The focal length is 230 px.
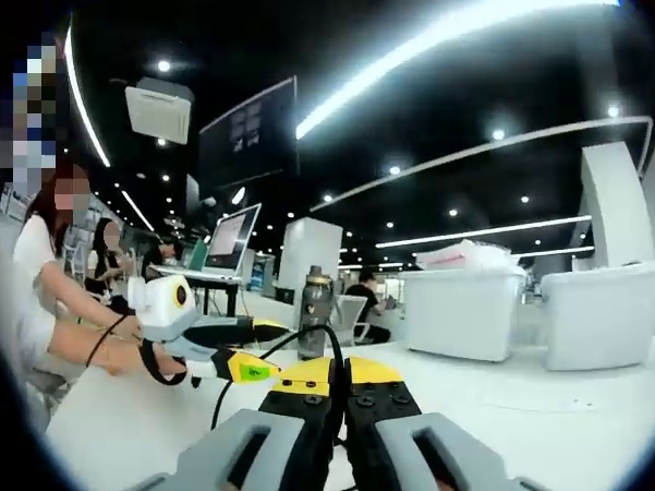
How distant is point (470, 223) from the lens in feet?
14.605

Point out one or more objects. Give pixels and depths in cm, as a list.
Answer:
- bottle (314, 311): 55.7 cm

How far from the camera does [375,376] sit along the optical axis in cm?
8.5

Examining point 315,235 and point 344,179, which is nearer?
point 344,179

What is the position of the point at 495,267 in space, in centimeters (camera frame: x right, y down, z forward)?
(45.3, 6.1, 50.3)

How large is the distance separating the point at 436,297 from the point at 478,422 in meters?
0.482

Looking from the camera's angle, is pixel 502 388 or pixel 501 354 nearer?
pixel 502 388

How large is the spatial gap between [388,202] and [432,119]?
2360 millimetres

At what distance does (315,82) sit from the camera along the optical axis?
1993 millimetres

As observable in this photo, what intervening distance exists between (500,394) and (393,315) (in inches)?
102.02

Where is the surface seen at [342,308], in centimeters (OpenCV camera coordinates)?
(10.6, 44.6, 159.7)

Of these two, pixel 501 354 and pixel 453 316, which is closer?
pixel 501 354

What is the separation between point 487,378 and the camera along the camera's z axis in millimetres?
372

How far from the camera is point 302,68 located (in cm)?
181.9

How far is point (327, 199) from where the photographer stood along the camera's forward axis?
180.71 inches

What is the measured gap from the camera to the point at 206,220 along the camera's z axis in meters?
1.655

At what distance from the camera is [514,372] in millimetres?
366

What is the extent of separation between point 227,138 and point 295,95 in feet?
1.205
